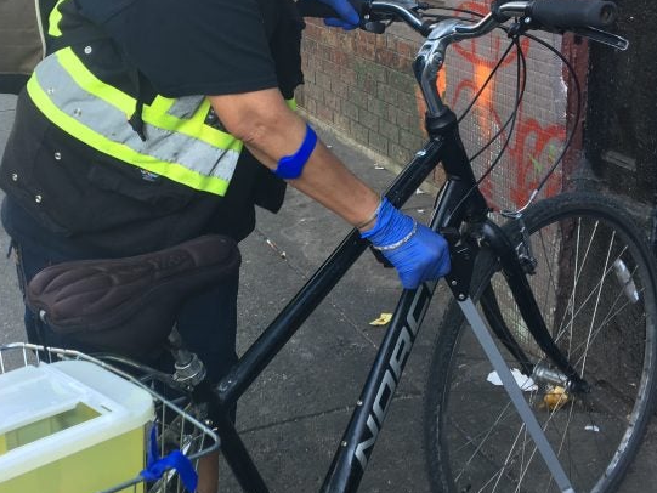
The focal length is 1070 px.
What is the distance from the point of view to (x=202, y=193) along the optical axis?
2217 mm

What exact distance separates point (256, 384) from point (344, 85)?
2698mm

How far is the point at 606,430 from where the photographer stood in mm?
3327

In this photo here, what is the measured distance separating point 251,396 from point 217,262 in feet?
5.63

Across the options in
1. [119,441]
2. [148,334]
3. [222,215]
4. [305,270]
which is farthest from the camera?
[305,270]

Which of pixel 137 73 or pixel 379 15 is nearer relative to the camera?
pixel 137 73

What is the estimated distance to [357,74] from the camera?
5.89 meters

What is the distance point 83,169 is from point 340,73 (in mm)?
4031

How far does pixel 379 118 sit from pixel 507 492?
2970 millimetres

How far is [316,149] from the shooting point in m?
2.05

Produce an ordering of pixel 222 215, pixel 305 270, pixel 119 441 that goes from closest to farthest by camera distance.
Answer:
pixel 119 441 → pixel 222 215 → pixel 305 270

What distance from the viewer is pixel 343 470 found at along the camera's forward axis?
236 cm

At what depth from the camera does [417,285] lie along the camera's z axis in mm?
2276

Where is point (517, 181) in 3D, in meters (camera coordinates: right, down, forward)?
(0.64, -0.22, 3.66)

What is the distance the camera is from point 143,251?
2.27 meters

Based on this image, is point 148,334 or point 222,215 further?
point 222,215

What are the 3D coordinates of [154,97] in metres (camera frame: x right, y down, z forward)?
(-0.34, -0.29, 2.09)

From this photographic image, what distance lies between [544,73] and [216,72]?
69.7 inches

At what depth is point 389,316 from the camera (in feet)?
13.8

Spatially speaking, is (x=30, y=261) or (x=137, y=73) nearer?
(x=137, y=73)

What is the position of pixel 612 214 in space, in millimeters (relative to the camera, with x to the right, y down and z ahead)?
(716, -83, 2763)

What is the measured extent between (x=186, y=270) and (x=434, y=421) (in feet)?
2.66

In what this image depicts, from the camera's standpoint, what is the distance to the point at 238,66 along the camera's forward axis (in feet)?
6.28
